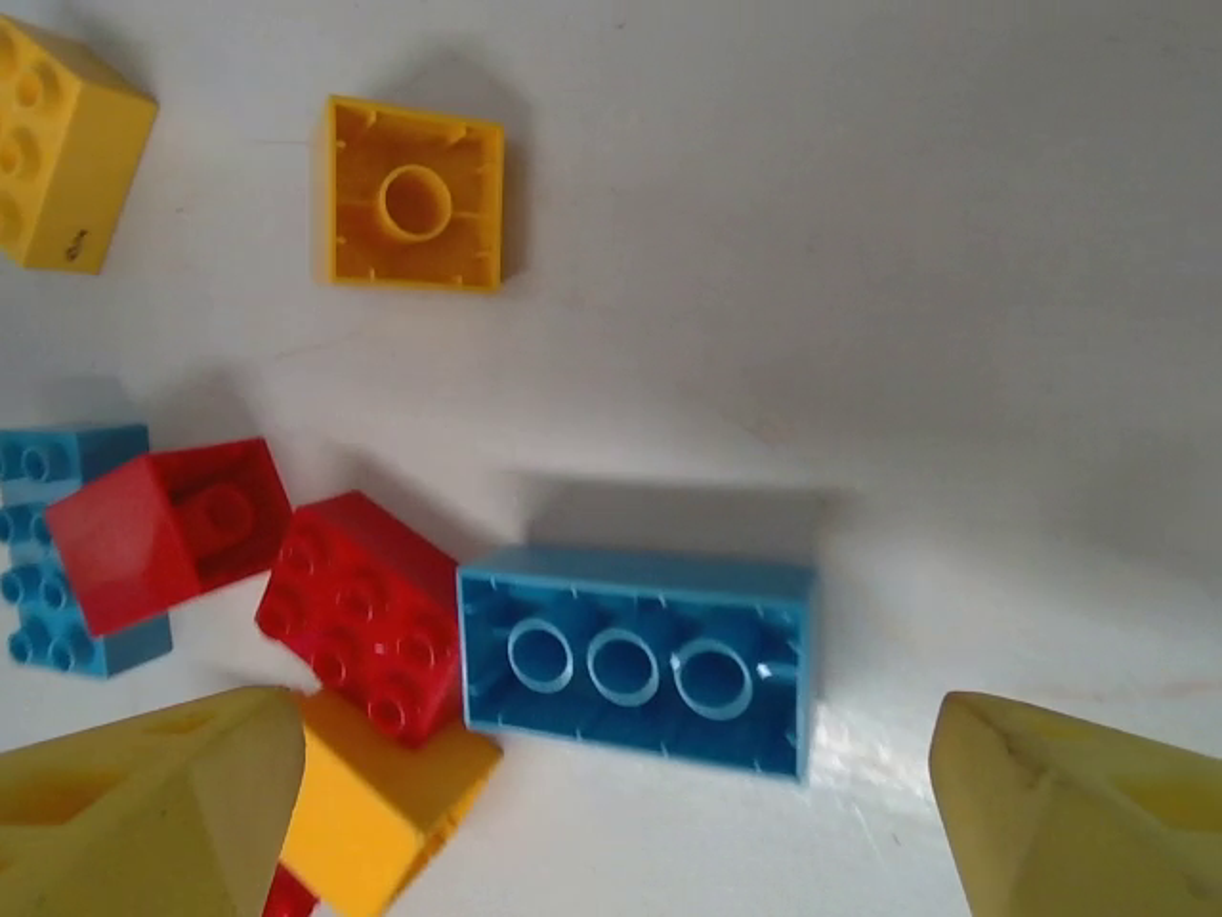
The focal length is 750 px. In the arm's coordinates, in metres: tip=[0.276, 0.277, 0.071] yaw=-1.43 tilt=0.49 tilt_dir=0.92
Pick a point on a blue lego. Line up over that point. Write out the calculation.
Blue lego: at (663, 654)
Spot straight below the gripper: (689, 634)
Error right in the picture ≈ -0.005 m
Error up in the picture ≈ -0.004 m
Picture right, in the arm's axes = (cos(yaw), sin(yaw)) = (cos(-1.43), sin(-1.43)) = (0.140, -0.990)
Picture up, in the arm's axes = (-sin(yaw), cos(yaw)) = (0.990, 0.140)
Move = error right × picture right + error up × picture up = -0.005 × (0.140, -0.990) + (-0.004) × (0.990, 0.140) = (-0.005, 0.004) m
Target = tip + move = (0.276, 0.277) + (-0.005, 0.004) = (0.271, 0.281) m
Length of the move = √((-0.005)² + 0.004²) = 0.006 m
Lined up to begin with (within 0.02 m)? 0.006 < 0.02, so yes
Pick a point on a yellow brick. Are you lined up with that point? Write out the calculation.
Yellow brick: at (73, 123)
Spot straight below the gripper: (689, 634)
Error right in the picture ≈ -0.144 m
Error up in the picture ≈ 0.098 m
Picture right, in the arm's axes = (cos(yaw), sin(yaw)) = (cos(-1.43), sin(-1.43)) = (0.140, -0.990)
Picture up, in the arm's axes = (-sin(yaw), cos(yaw)) = (0.990, 0.140)
Move = error right × picture right + error up × picture up = -0.144 × (0.140, -0.990) + 0.098 × (0.990, 0.140) = (0.077, 0.156) m
Target = tip + move = (0.276, 0.277) + (0.077, 0.156) = (0.353, 0.433) m
Length of the move = √(0.077² + 0.156²) = 0.174 m
Lined up (within 0.02 m)? 0.174 ≥ 0.02, so no
